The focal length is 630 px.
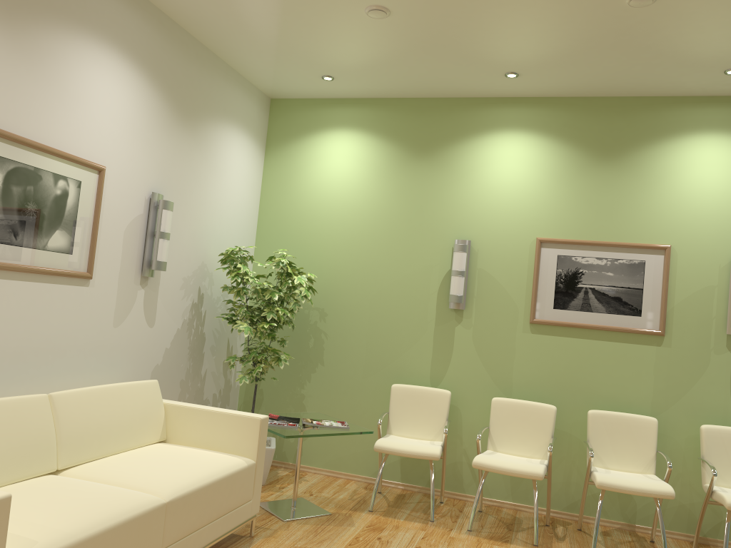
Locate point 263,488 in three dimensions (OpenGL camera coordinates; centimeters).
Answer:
(-79, -167, -493)

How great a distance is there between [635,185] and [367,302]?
2366 millimetres

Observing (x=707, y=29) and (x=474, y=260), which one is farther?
(x=474, y=260)

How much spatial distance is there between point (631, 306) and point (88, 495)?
13.0 feet

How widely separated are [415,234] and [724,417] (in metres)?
2.73

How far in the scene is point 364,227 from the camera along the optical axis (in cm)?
558

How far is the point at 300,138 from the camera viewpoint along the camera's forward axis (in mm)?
5834

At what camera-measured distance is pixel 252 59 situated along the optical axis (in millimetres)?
5030

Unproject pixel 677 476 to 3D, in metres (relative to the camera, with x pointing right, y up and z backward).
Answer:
(2.32, -1.51, -4.71)

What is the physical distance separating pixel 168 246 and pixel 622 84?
3603mm

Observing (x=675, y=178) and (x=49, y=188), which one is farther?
(x=675, y=178)

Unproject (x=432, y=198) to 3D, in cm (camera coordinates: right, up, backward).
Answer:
(57, 65, -543)

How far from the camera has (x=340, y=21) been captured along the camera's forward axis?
4217mm

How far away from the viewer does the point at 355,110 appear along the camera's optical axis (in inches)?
224

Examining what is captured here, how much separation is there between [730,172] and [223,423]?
411cm

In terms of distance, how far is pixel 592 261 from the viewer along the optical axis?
5008mm

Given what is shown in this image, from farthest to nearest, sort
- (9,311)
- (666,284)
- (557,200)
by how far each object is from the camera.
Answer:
(557,200) → (666,284) → (9,311)

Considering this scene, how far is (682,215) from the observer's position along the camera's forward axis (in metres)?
4.85

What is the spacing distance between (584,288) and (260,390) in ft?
9.62

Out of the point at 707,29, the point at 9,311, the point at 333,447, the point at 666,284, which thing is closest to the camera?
the point at 9,311

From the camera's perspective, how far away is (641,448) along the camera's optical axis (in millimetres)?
4614

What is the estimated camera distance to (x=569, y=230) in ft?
16.7
